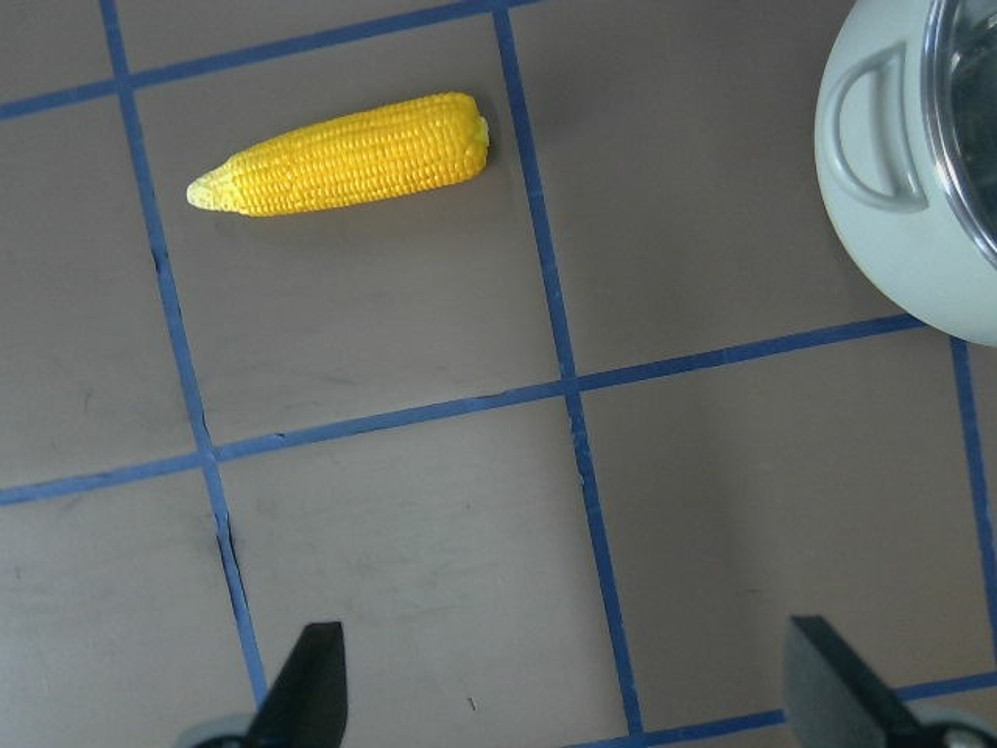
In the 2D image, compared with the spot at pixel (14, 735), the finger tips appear higher.
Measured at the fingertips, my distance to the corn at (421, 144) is 315 millimeters.
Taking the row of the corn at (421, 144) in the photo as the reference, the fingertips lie below it.
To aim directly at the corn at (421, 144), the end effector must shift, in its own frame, up.
